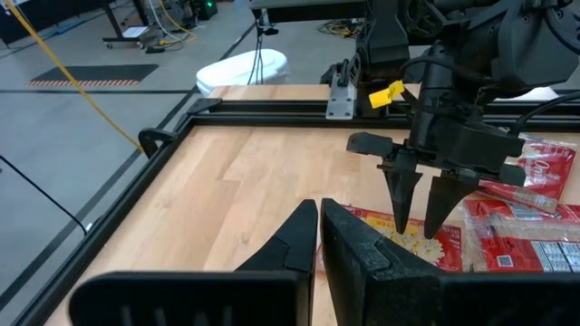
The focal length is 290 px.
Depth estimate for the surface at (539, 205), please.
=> 14.1in
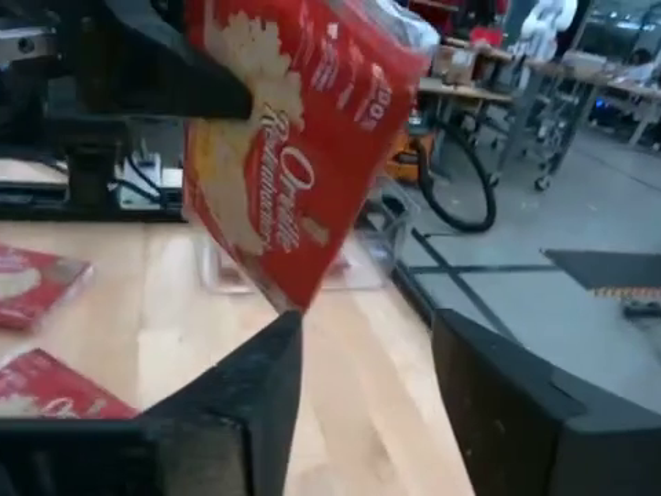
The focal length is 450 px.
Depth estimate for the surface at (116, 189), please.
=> 22.3in
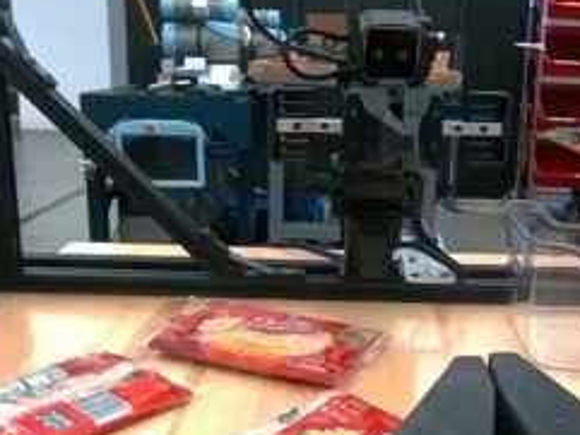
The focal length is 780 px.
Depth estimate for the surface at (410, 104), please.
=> 22.7in
